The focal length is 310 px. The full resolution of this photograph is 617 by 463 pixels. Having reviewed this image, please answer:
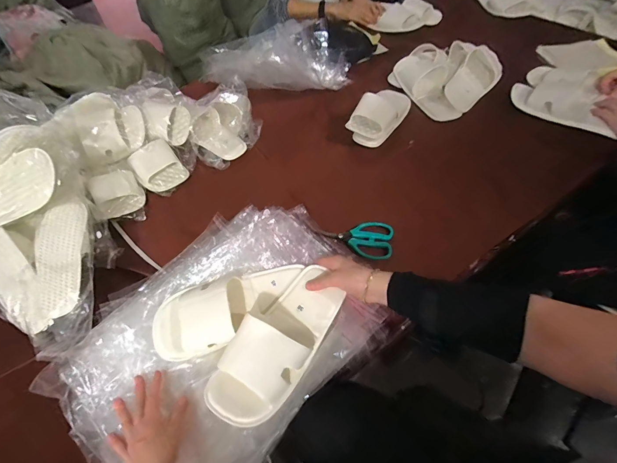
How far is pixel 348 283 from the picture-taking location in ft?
1.592

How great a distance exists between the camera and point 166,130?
2.511 ft

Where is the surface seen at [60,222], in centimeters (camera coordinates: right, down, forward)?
(-47.2, -1.6, 57.8)

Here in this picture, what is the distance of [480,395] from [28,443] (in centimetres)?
77.4

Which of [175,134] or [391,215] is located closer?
[175,134]

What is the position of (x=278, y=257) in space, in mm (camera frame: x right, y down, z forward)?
(-56, 49, 575)

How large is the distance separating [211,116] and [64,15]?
2.144 metres

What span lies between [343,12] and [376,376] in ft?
4.124

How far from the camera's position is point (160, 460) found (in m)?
0.366

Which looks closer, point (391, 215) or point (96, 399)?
point (96, 399)

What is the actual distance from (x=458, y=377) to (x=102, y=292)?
2.078 ft

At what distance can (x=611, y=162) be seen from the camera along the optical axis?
767mm

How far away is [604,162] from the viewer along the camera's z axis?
773mm

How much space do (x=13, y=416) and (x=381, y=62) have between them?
1314 mm

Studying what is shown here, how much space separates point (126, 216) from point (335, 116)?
575mm

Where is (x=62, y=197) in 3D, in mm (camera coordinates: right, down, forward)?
(-490, -67, 605)

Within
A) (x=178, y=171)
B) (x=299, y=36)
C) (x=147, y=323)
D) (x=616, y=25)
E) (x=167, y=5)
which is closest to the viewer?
(x=147, y=323)

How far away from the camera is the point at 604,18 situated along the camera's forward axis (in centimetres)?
124.1

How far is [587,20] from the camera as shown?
1258 mm

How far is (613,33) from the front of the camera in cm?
121.9

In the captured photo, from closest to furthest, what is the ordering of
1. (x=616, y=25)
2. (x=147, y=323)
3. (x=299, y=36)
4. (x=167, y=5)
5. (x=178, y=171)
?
(x=147, y=323) < (x=178, y=171) < (x=299, y=36) < (x=616, y=25) < (x=167, y=5)

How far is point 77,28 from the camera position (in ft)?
5.807

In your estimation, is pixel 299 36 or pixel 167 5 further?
pixel 167 5
